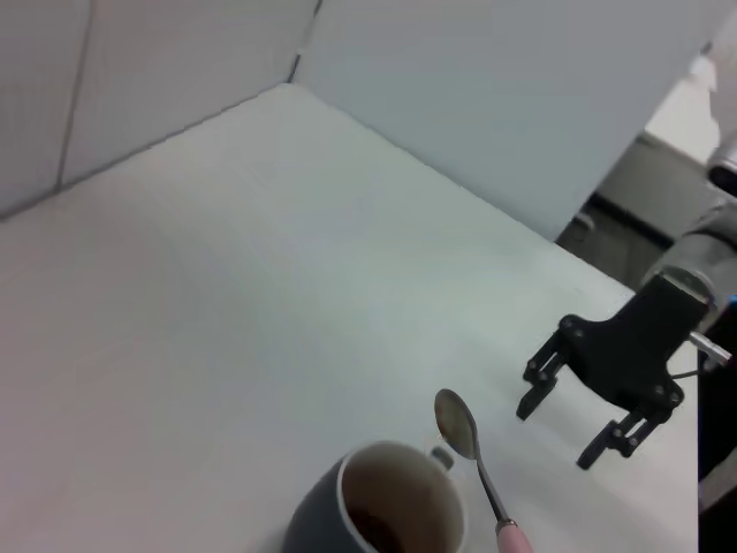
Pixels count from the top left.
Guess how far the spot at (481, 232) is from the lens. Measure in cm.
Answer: Roughly 81.4 cm.
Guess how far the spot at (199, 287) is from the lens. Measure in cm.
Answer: Roughly 56.1 cm.
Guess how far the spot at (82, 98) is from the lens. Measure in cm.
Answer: Roughly 53.5 cm.
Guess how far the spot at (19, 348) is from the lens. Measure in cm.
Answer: Roughly 45.6 cm.
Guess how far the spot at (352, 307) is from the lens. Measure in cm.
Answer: Roughly 62.1 cm.
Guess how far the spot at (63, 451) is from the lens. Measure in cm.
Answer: Roughly 41.9 cm.
